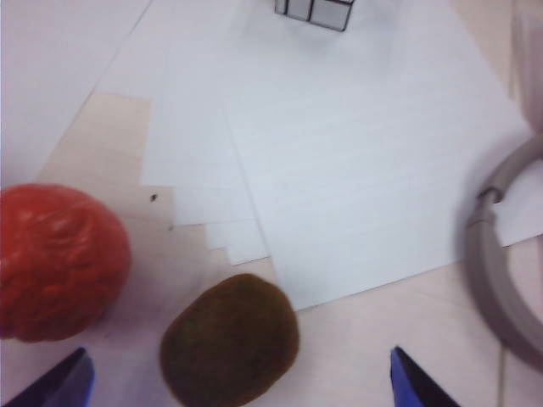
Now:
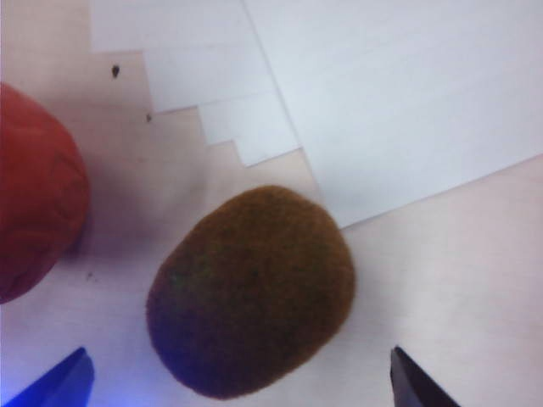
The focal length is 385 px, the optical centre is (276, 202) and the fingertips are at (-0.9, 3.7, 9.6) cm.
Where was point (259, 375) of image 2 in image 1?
[235, 392]
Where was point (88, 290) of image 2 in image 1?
[104, 347]
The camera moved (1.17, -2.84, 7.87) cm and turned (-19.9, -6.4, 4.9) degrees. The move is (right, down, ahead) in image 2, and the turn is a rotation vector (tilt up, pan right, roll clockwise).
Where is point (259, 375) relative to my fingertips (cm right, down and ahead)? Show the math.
In image 1: (235, 392)
Lens distortion: small
Corrected for the turn = (235, 392) rotated by (19.9, 6.4, -4.9) degrees = (290, 245)
Disparity in y = 245 - 375 = -130 px
Pixels from centre = 245 - 202 = 43 px
Depth = (focal length * move down - pixels from centre * move ahead) / disparity = (385 * (-2.84) - 43 * 7.87) / (-130) = (-1093.4 - 338.41) / (-130) = -1431.81 / (-130) = 11.0 cm
Right of the camera = (x - centre x) * depth / focal length = (259 - 276) * 11.0 / 385 = -0.5 cm
Down from the camera = (y - centre y) * depth / focal length = (375 - 202) * 11.0 / 385 = 4.9 cm
Offset = (right, down, depth) - fingertips = (-0.5, 4.9, 11.0) - (-0.9, 3.7, 9.6) = (0.4, 1.2, 1.4) cm
If I closed now, would that point be between the fingertips? maybe
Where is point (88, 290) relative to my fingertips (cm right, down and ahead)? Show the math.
In image 1: (104, 347)
Lens distortion: small
Corrected for the turn = (104, 347) rotated by (19.9, 6.4, -4.9) degrees = (169, 215)
Disparity in x = 169 - 88 = 81 px
Pixels from centre = 169 - 276 = -107 px
Depth = (focal length * move right - pixels from centre * move ahead) / disparity = (385 * 1.17 - (-107) * 7.87) / 81 = (450.45 - (-842.09)) / 81 = 1292.54 / 81 = 16.0 cm
Right of the camera = (x - centre x) * depth / focal length = (88 - 276) * 16.0 / 385 = -7.8 cm
Down from the camera = (y - centre y) * depth / focal length = (290 - 202) * 16.0 / 385 = 3.7 cm
Offset = (right, down, depth) - fingertips = (-7.8, 3.7, 16.0) - (-0.9, 3.7, 9.6) = (-6.9, 0.0, 6.4) cm
If I closed now, would that point be between the fingertips? no
